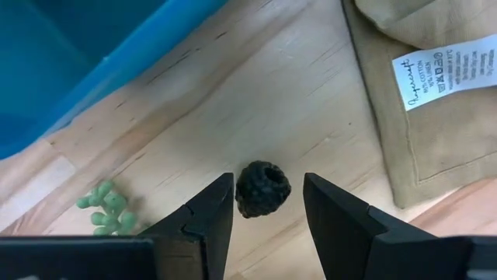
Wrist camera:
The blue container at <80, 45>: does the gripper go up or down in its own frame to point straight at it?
up

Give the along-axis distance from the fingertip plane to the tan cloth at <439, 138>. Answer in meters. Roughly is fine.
0.02 m

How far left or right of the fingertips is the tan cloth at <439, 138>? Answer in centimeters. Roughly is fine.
right 8 cm

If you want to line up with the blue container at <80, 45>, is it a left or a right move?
left

